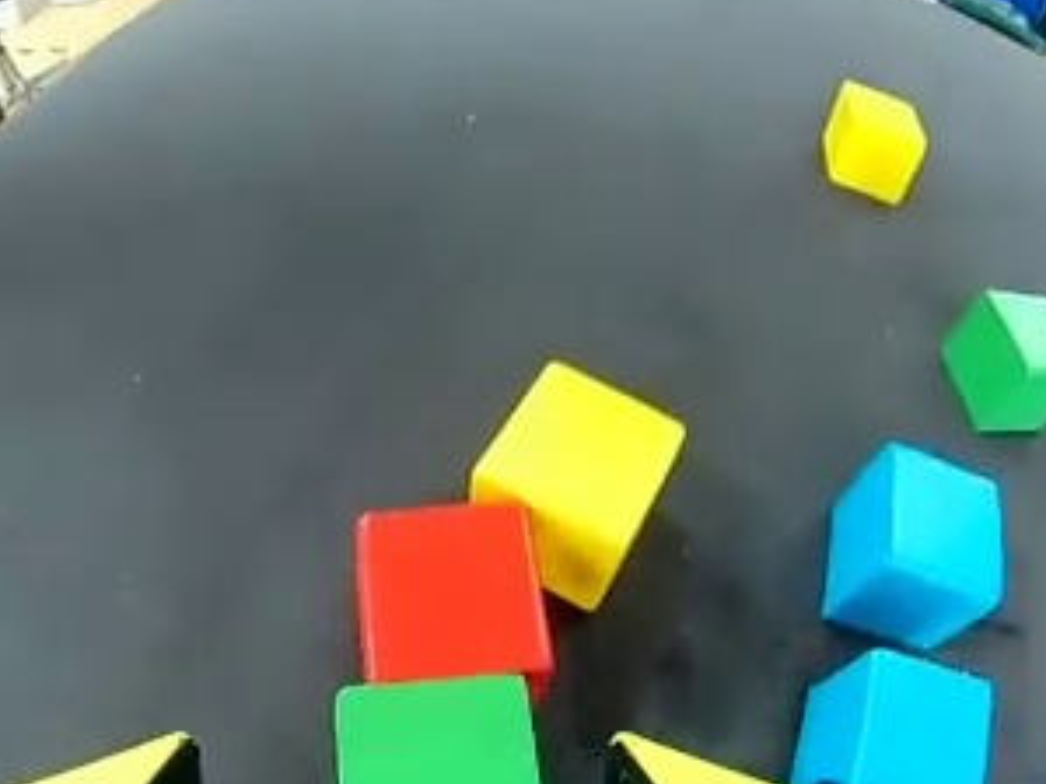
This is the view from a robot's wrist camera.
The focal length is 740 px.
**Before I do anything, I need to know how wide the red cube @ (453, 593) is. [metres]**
0.030 m

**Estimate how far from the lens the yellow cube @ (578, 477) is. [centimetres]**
12.9 cm

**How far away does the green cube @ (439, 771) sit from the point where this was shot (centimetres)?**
10.4 cm

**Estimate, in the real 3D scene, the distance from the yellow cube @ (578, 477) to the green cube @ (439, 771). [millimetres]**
56 mm

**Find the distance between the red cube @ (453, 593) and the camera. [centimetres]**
11.9 cm

